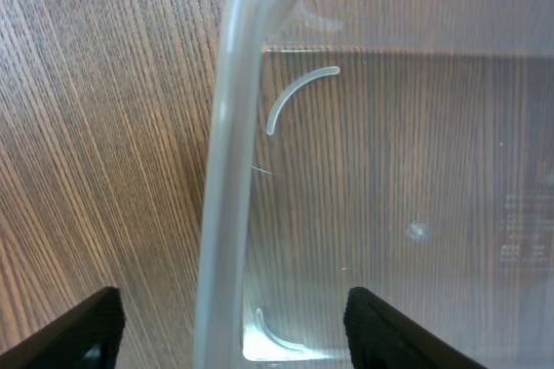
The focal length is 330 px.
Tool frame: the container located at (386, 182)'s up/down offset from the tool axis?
0.006 m up.

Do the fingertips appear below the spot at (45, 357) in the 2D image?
No.

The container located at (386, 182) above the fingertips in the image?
Yes.

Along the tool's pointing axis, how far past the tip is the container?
Roughly 0.068 m.

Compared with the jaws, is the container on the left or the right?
Right.

